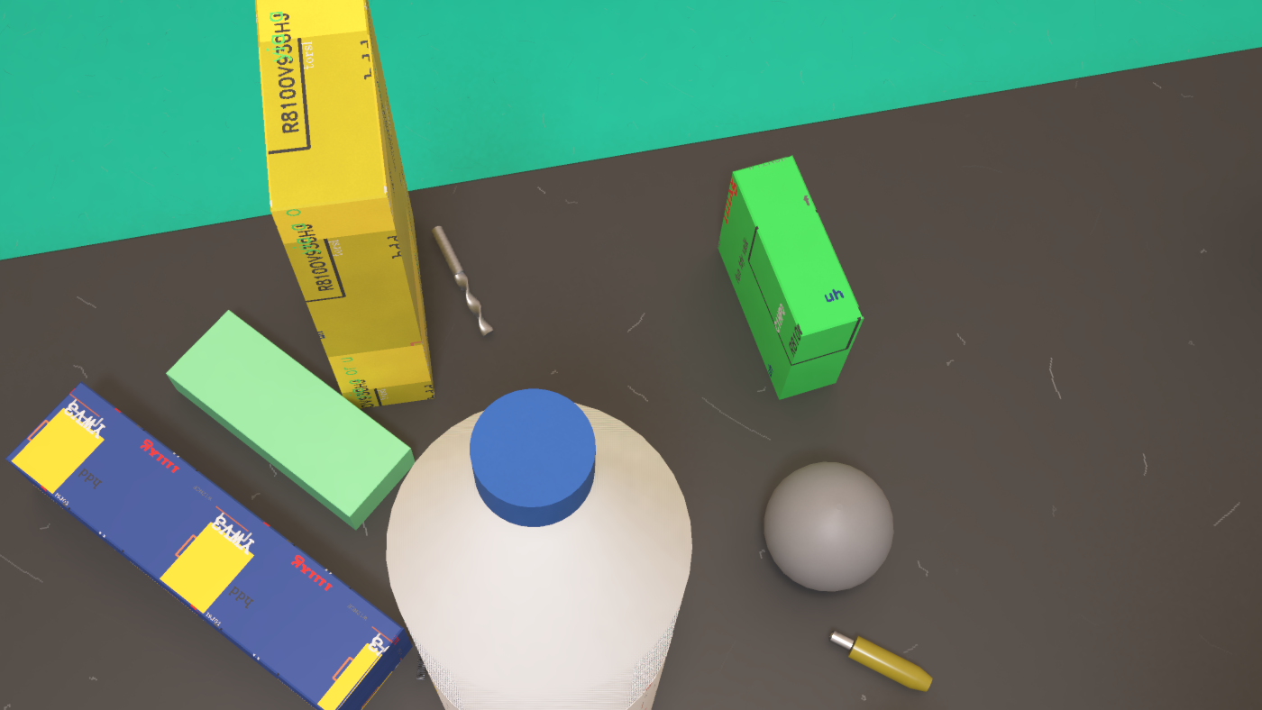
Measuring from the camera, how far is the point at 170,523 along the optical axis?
61.0cm

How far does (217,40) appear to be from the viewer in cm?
156.1

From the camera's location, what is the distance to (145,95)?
1.53 meters

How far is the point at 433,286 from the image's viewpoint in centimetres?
70.1

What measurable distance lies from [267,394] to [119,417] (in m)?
0.06

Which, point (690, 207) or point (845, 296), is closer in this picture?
point (845, 296)

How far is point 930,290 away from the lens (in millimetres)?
710

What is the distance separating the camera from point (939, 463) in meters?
0.67

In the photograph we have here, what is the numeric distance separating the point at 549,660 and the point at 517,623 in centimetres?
1.7

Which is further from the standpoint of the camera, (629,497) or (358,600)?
(358,600)

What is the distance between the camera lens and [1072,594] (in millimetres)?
650

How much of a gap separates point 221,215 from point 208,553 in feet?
3.05

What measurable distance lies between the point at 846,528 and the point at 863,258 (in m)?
0.17

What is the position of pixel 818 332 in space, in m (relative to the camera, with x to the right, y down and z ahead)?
(0.081, -0.010, 0.617)

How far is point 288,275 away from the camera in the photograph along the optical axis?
0.70 m

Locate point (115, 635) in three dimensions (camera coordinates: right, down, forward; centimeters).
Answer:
(-22.6, 12.3, 62.6)

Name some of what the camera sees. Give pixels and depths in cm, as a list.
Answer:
- box (787,277): 62.6 cm
- plug (883,661): 62.4 cm

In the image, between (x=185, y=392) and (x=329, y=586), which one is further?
(x=185, y=392)
